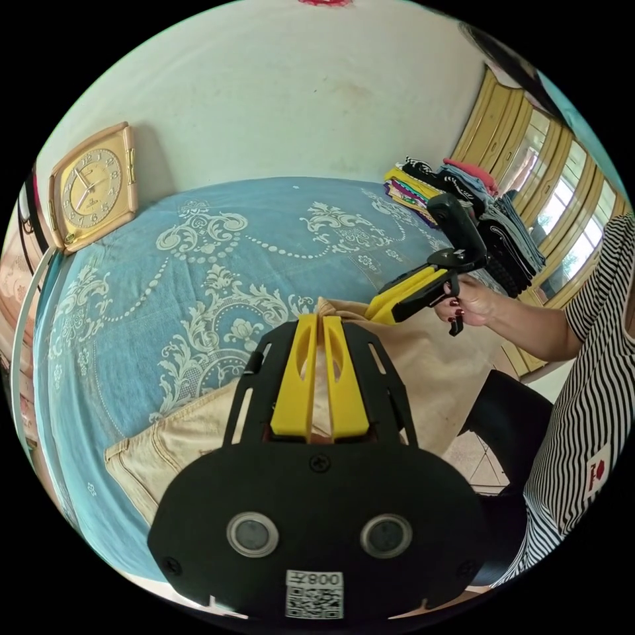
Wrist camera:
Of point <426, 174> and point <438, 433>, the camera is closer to point <438, 433>.
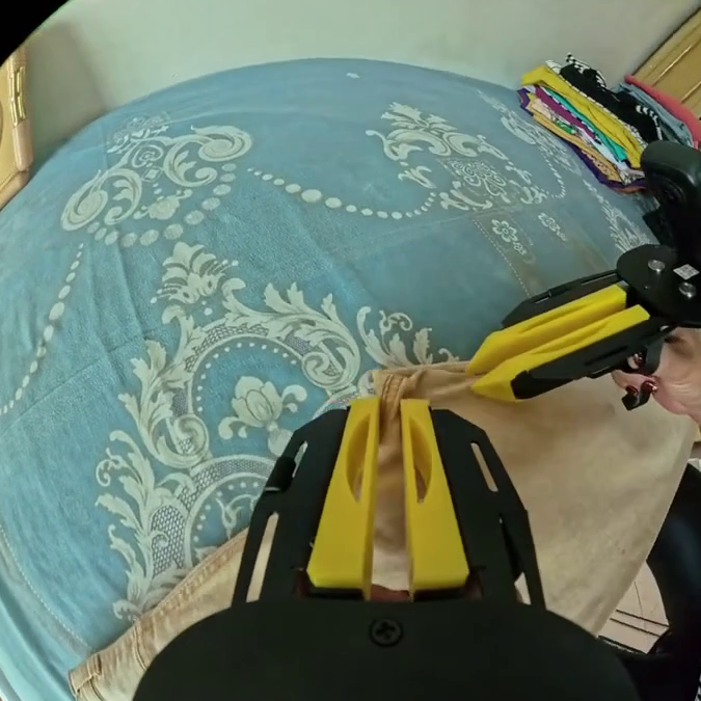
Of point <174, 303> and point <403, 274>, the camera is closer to point <174, 303>.
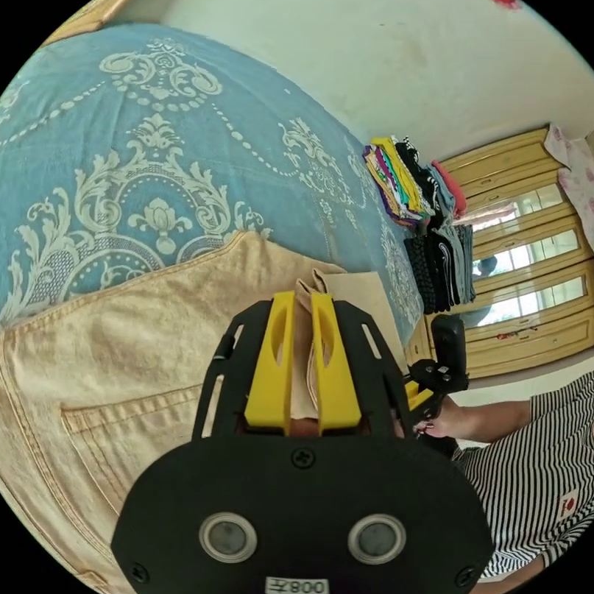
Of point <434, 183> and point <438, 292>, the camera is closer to point <434, 183>.
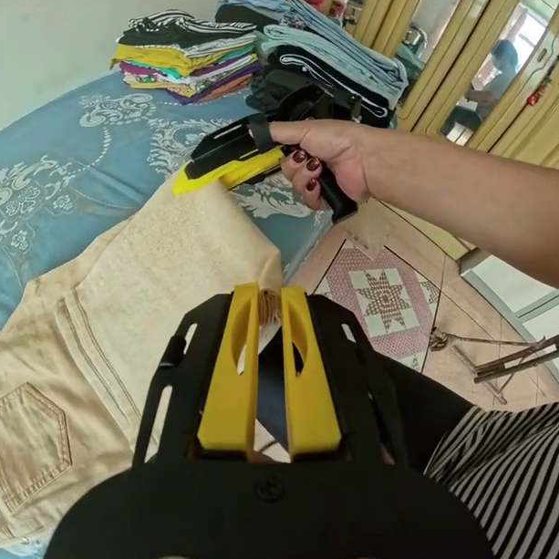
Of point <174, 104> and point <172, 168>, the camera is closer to point <172, 168>.
